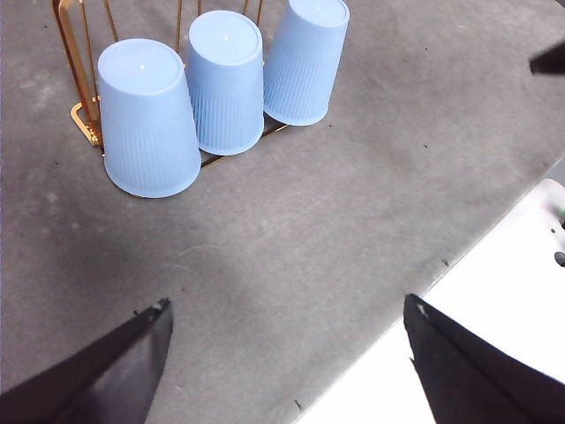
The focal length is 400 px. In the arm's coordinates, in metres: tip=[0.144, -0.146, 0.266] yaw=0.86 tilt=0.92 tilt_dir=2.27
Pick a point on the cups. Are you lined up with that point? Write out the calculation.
Cups: pixel (147, 118)
Where the gripper would land if lowered straight down: (230, 401)
Offset right in the image ≈ -0.080 m
Offset up in the image ≈ 0.163 m
Image right, in the arm's axes = (cos(yaw), sin(yaw)) = (cos(0.86), sin(0.86)) = (0.652, 0.758)
Image up, in the arm's axes = (-sin(yaw), cos(yaw)) = (-0.758, 0.652)
Move = offset right × image right + offset up × image up = -0.080 × (0.652, 0.758) + 0.163 × (-0.758, 0.652) = (-0.176, 0.046) m
Target = tip + move = (0.144, -0.146) + (-0.176, 0.046) = (-0.032, -0.100) m
Length of the move = √((-0.176)² + 0.046²) = 0.182 m
Lined up (within 0.02 m)? 0.182 ≥ 0.02, so no
